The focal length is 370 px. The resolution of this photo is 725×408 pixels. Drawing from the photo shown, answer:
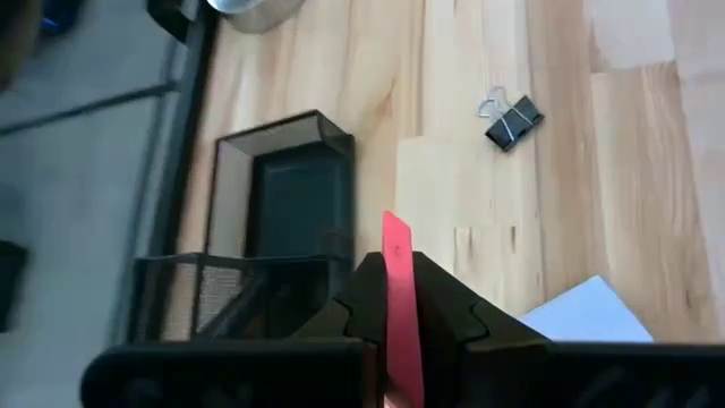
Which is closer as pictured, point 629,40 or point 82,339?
point 629,40

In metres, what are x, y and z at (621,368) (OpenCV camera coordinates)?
(0.024, 0.015, 0.034)

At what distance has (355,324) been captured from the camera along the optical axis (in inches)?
2.52

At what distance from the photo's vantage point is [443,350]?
0.064 meters

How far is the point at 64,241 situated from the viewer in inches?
79.12

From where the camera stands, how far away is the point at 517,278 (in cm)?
22.5

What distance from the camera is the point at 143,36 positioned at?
2158 millimetres

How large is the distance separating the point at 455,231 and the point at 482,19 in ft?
0.540

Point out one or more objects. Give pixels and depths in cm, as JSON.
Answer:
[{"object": "organizer", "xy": [278, 245], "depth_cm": 30.9}, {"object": "red pen", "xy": [399, 288], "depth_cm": 8.4}]

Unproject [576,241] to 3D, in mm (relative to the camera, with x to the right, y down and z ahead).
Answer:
(125, 20, 216)

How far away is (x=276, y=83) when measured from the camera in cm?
35.8

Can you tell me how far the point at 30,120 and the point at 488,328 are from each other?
11.414 ft

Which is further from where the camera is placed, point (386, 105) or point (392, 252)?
point (386, 105)

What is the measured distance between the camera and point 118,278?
5.668 feet

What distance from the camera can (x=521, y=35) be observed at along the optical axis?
261 mm

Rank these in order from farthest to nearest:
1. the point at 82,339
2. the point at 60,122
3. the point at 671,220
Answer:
the point at 60,122, the point at 82,339, the point at 671,220

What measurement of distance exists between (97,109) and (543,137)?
2.653 m

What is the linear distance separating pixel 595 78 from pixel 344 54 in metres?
0.199
